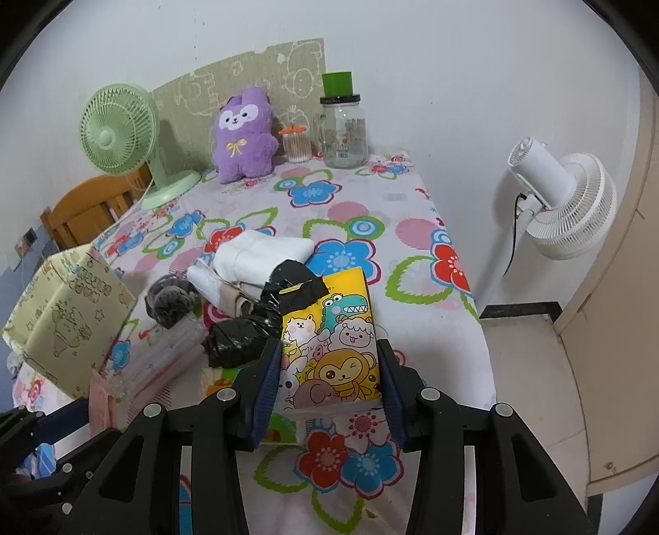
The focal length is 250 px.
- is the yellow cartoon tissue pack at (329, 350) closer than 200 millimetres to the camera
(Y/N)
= Y
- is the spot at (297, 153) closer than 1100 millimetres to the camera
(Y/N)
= Y
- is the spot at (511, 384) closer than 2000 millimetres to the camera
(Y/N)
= Y
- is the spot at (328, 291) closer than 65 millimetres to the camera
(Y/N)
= N
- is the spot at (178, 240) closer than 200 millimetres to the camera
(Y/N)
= N
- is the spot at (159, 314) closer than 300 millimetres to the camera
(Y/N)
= Y
